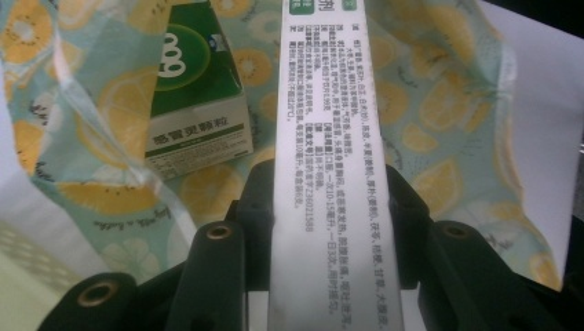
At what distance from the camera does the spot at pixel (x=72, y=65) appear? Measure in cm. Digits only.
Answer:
11.7
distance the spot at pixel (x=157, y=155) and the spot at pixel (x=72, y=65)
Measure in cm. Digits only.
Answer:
8.4
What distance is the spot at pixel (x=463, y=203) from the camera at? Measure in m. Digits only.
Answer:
0.235
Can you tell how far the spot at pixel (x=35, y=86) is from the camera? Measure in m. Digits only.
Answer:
0.209
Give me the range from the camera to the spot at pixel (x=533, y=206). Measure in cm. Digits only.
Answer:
24.5
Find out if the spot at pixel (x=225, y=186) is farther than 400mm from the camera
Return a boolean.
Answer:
False
